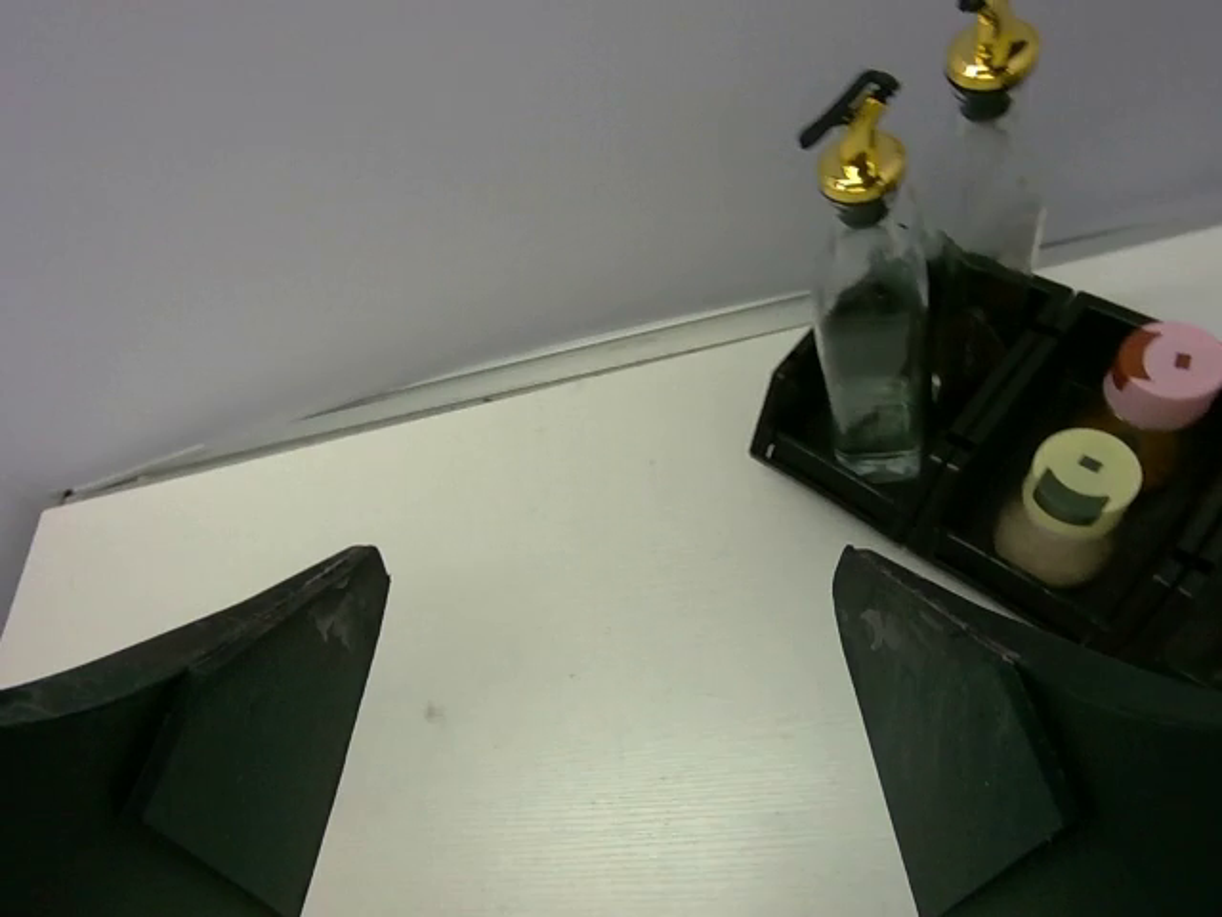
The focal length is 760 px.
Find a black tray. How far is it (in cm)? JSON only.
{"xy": [802, 430], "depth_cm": 52.0}
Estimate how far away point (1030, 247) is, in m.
0.40
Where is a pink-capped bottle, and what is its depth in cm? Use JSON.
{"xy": [1163, 377], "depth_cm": 37.5}
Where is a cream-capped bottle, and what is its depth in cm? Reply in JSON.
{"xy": [1079, 497], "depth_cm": 36.3}
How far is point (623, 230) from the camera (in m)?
0.54
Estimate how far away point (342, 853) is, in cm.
51.1
